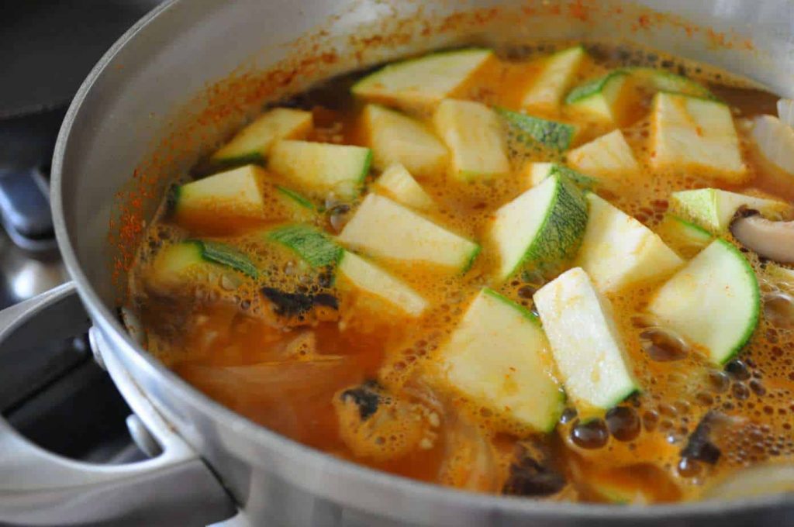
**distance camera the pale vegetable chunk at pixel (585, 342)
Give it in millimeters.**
303 mm

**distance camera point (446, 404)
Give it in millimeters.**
301 mm

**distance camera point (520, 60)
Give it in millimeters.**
411 mm

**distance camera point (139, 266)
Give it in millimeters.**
338 mm

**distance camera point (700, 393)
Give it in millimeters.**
303 mm

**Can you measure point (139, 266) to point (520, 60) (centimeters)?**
14.6 cm

